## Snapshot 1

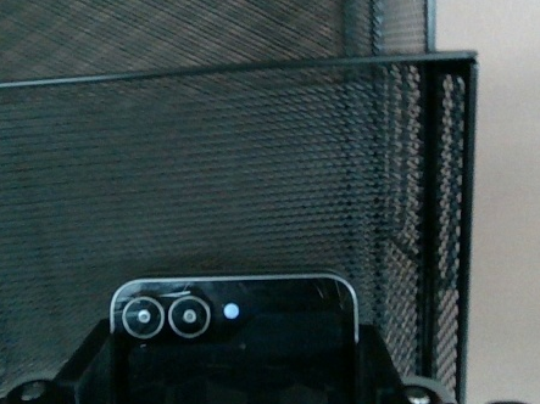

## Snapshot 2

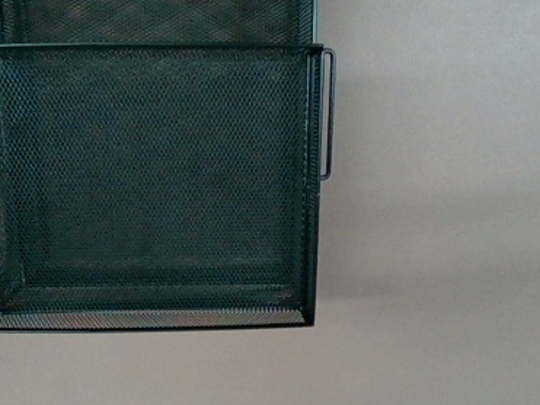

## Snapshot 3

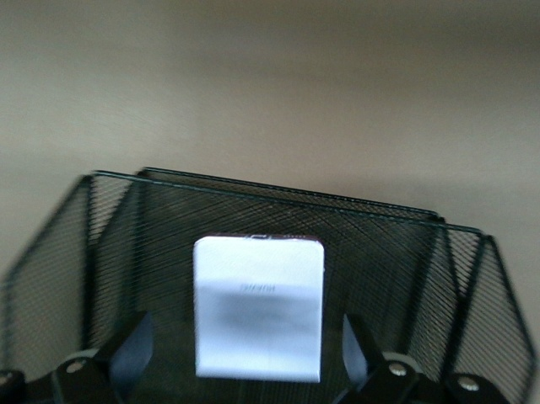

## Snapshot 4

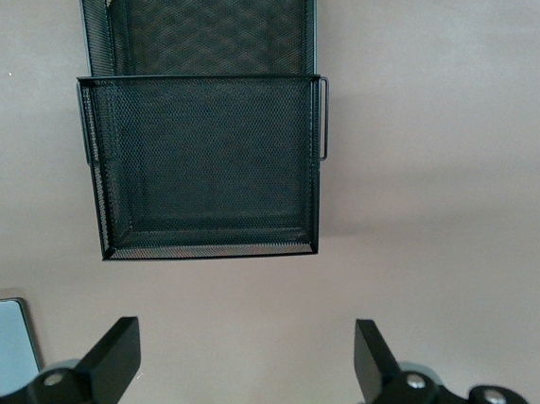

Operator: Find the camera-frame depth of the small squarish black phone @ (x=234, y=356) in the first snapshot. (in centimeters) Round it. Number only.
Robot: 15
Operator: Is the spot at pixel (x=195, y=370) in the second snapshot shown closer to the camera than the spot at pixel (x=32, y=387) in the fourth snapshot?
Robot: no
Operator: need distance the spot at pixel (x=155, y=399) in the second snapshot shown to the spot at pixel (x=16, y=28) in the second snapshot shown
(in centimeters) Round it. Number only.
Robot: 38
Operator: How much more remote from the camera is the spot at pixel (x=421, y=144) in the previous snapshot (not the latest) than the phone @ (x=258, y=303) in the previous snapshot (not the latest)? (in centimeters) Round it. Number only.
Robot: 7
